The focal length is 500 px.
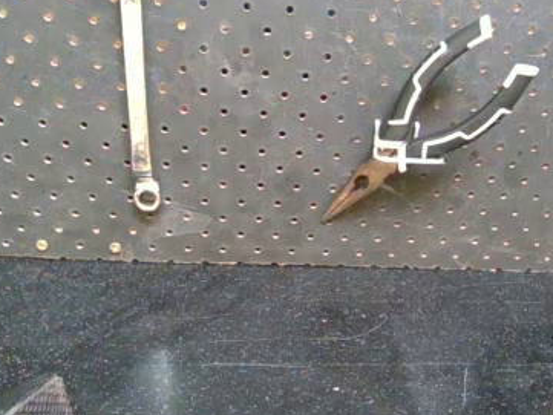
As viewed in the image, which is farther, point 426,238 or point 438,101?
point 426,238

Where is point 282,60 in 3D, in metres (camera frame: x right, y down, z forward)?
(0.004, -0.092, 0.315)

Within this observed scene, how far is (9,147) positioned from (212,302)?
0.550ft

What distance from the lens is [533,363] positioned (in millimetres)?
304

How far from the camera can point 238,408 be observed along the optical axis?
0.874 ft

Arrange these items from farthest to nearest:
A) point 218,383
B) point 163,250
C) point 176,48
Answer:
point 163,250 > point 176,48 > point 218,383

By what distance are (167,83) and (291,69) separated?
0.079m

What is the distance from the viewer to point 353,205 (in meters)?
0.361

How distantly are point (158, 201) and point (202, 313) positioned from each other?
8.4 centimetres

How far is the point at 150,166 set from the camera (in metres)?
0.342

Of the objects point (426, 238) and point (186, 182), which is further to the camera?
point (426, 238)

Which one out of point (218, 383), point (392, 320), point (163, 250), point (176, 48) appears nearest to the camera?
point (218, 383)

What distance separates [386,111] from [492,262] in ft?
0.514

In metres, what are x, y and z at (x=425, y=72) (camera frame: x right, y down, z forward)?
(0.093, -0.084, 0.306)

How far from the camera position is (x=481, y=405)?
0.275 metres

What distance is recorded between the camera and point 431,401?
0.903 ft

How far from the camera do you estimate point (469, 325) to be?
1.091 feet

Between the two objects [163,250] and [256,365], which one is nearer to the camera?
[256,365]

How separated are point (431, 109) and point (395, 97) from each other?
26 millimetres

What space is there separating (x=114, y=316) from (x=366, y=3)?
25.2 cm

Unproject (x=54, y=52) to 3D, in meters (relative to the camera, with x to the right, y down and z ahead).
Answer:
(-0.134, -0.094, 0.308)

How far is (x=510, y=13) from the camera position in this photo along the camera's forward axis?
0.306m

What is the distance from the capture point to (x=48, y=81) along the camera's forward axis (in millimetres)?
316
